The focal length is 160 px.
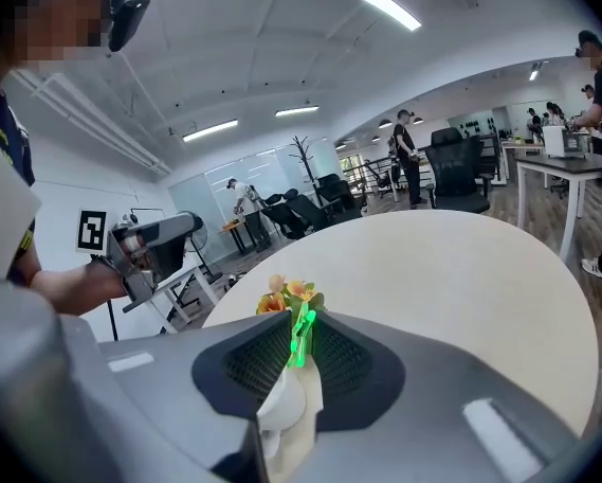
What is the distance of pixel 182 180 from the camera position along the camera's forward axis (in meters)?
3.596

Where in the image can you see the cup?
(284,410)

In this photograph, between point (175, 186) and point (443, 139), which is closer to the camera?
point (443, 139)

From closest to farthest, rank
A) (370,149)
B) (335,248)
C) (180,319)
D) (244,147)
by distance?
(335,248)
(180,319)
(244,147)
(370,149)

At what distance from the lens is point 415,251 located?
0.440 m

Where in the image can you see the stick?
(301,357)

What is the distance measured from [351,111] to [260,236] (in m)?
4.402

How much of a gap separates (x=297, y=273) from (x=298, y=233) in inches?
76.25

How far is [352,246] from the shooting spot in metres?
0.614

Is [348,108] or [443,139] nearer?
[443,139]

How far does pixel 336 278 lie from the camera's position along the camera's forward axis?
0.493 m

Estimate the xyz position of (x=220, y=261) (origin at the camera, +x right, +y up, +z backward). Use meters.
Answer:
(-2.200, -0.547, -4.144)

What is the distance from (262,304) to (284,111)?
4198mm

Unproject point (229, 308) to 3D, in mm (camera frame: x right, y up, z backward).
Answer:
(-245, -230, -503)

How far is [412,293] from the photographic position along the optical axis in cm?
32.7

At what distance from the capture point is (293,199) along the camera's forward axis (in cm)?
207.7

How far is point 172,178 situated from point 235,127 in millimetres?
2229

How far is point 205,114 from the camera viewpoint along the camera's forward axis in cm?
285.8

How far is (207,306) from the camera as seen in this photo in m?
2.076
